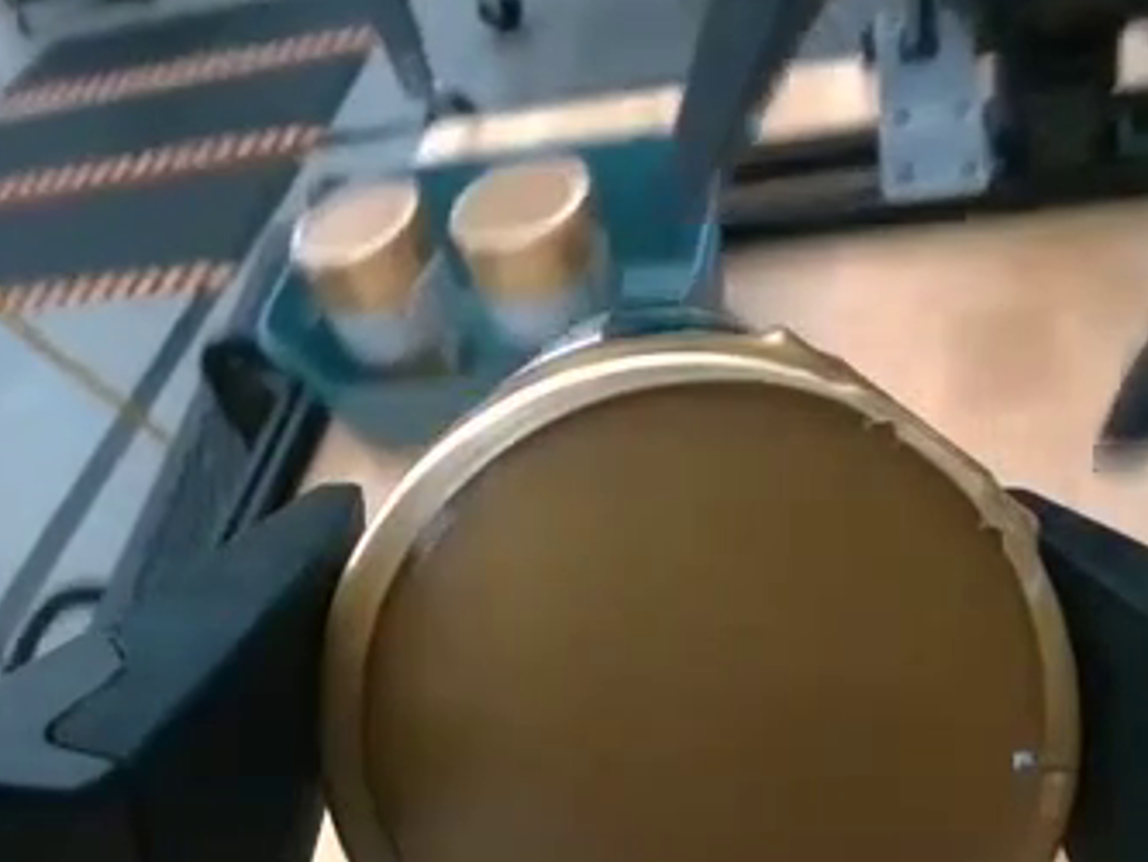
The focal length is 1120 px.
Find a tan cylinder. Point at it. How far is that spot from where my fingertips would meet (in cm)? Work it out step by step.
Where the fingertips would meet: pixel (681, 553), depth: about 11.0 cm
Tan cylinder: pixel (701, 663), depth: about 8.0 cm
Forward = object depth - fingertip depth = 8.0 - 11.0 = -3.0 cm
Right of the fingertips: about -0.1 cm
Down from the fingertips: about 0.3 cm
Distance = sqrt(forward^2 + right^2 + down^2) = sqrt((-3.0)^2 + (-0.1)^2 + 0.3^2) = 3.0 cm
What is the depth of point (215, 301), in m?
2.261
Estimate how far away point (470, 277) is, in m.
0.469
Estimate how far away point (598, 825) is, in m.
0.081
